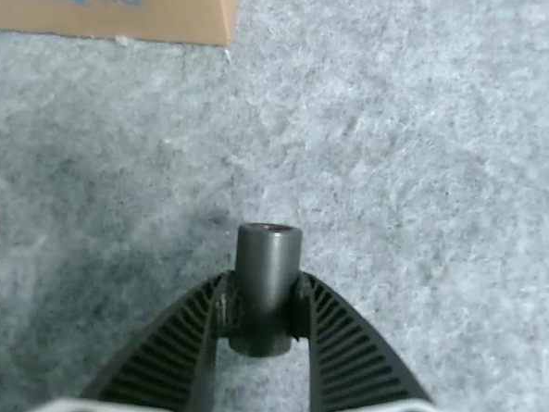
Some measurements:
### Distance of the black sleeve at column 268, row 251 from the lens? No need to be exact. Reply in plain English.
The camera sees the black sleeve at column 268, row 251 at a depth of 12 cm.

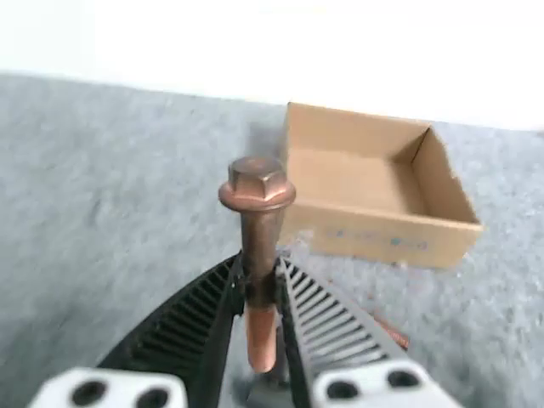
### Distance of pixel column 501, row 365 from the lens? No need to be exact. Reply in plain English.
The camera sees pixel column 501, row 365 at a depth of 26 cm.

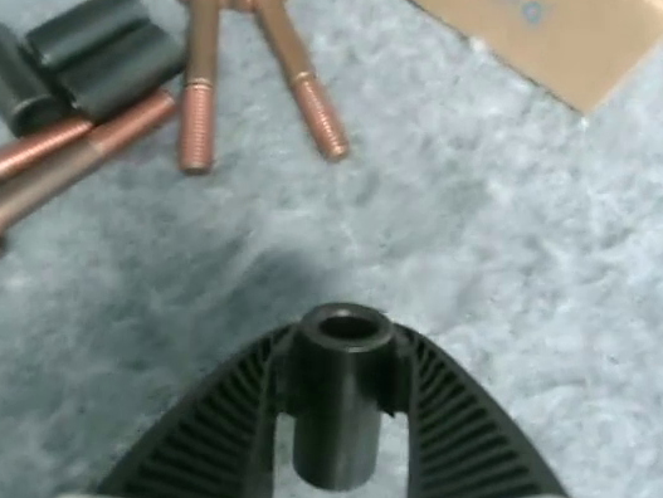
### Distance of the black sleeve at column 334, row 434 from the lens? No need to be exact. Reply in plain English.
The camera sees the black sleeve at column 334, row 434 at a depth of 11 cm.

